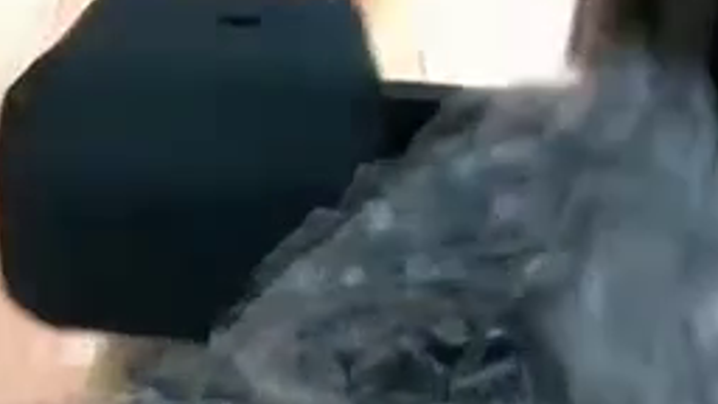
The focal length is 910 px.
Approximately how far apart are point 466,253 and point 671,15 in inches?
1.30

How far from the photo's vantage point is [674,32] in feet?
0.325

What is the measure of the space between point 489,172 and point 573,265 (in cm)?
1.3

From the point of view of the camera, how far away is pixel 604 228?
95mm

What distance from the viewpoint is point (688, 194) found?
0.095m

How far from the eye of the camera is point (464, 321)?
0.099 metres

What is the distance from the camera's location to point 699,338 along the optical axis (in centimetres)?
9.3

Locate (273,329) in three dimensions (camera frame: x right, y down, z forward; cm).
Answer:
(-1.0, 1.4, 10.0)

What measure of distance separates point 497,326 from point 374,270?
1.5cm

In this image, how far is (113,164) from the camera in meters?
0.087

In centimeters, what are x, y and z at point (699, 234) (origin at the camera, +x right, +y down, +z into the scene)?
(3.5, 0.4, 9.4)

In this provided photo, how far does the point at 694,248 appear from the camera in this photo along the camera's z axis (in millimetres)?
94

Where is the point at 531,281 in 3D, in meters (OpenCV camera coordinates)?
(0.018, 0.009, 0.096)

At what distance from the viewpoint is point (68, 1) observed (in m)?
0.348

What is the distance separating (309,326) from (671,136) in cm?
4.3

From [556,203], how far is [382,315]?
0.072 feet

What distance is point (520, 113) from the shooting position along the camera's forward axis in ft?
0.313
